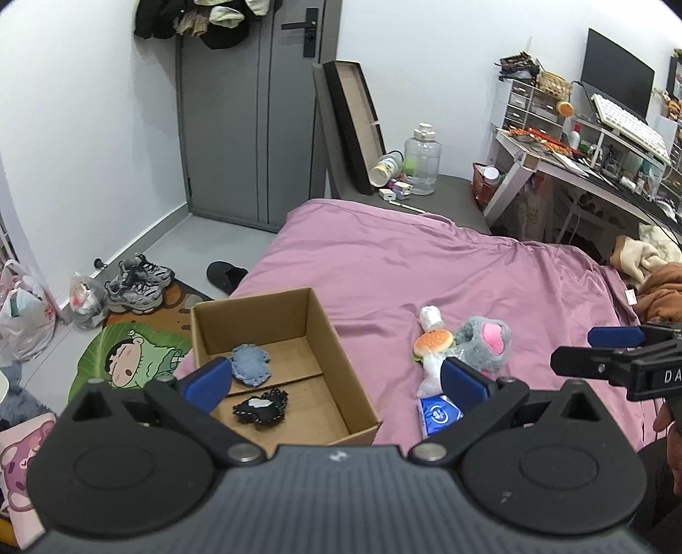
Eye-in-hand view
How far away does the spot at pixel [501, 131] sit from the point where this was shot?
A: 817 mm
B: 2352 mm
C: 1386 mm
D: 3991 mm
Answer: A
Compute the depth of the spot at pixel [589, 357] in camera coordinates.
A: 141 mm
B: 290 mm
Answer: A
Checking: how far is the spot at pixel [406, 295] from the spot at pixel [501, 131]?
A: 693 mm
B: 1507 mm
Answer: A
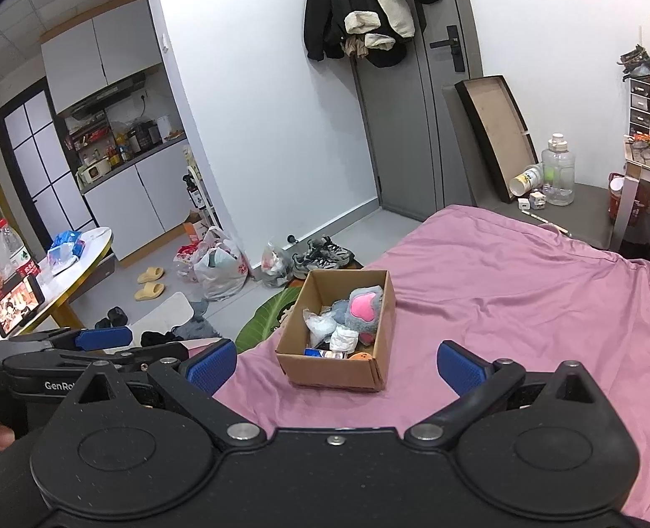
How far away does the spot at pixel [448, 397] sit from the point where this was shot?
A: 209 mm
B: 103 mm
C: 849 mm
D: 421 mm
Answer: D
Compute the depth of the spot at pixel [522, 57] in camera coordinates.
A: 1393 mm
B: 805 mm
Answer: B
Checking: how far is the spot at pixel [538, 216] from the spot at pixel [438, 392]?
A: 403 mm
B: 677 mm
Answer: B
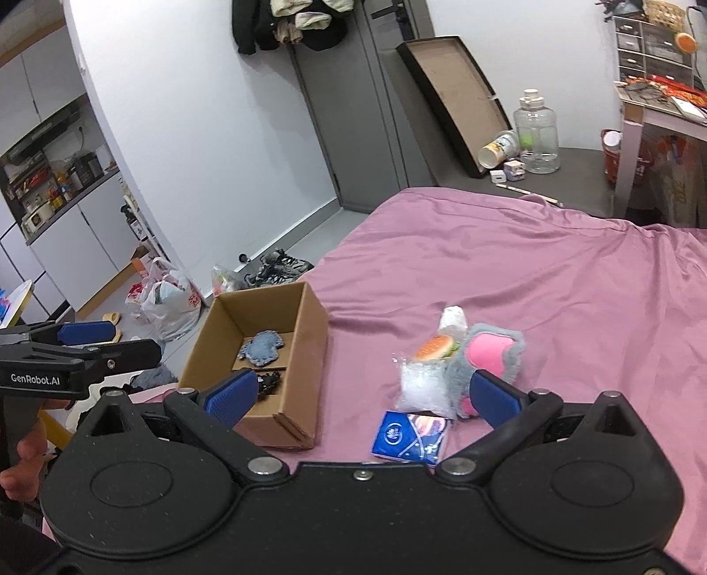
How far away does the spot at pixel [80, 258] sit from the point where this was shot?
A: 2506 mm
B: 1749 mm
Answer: B
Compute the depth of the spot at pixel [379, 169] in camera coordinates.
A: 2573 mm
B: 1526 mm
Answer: B
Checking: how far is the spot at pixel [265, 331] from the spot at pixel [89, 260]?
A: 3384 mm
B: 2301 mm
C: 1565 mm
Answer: B
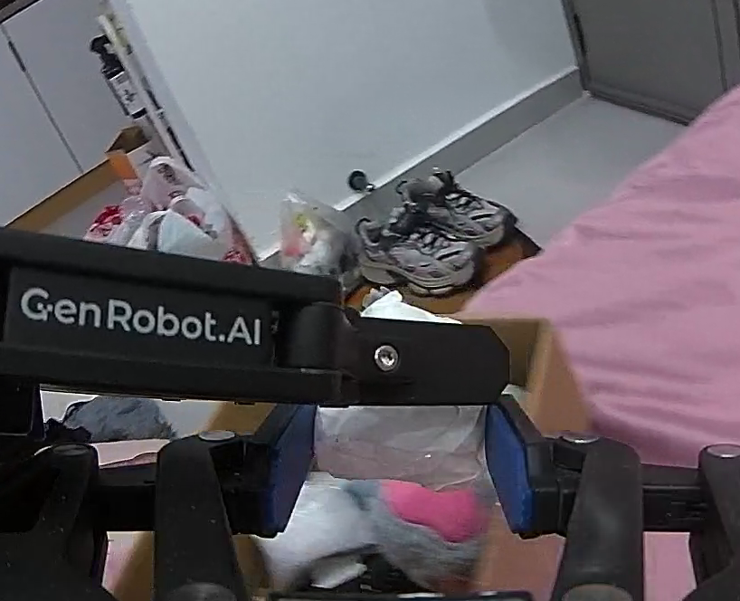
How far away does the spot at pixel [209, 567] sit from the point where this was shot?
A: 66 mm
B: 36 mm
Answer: A
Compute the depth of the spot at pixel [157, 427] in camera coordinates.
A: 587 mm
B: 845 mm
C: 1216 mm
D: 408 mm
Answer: C
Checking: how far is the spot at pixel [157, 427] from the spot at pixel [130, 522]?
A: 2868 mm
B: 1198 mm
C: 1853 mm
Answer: B
